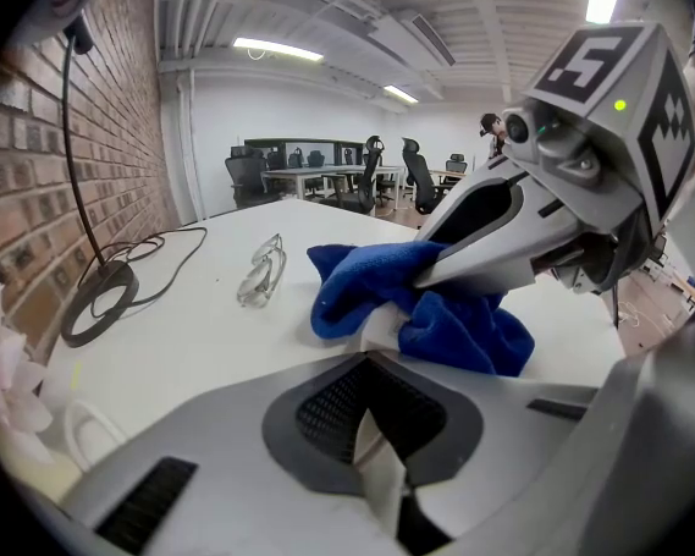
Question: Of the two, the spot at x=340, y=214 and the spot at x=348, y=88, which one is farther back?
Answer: spot at x=348, y=88

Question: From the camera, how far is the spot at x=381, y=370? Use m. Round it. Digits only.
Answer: 0.1

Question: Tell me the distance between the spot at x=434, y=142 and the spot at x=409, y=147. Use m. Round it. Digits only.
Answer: 3.1

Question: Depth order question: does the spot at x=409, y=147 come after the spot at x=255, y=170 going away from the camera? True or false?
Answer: false

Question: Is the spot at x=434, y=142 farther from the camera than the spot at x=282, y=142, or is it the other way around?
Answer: spot at x=434, y=142

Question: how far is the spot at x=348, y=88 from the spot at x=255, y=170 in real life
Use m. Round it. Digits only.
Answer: 3.0

